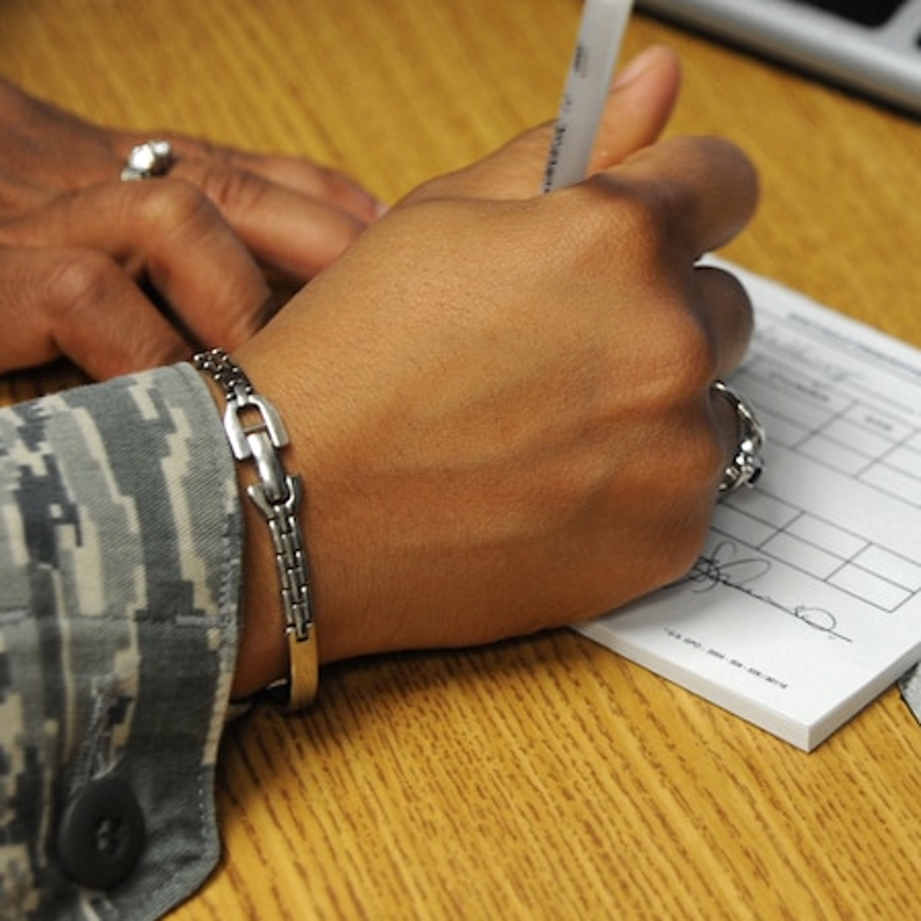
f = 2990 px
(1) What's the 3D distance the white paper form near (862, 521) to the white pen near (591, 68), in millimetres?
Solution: Roughly 107 mm
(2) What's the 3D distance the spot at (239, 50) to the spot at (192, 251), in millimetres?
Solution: Roughly 117 mm
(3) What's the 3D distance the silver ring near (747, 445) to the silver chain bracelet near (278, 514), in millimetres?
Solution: Roughly 106 mm
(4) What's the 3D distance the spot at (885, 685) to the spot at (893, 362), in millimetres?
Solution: Roughly 94 mm
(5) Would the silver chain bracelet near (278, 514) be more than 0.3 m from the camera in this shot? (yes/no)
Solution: Yes
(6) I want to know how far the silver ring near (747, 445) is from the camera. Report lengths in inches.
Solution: Roughly 23.9 in
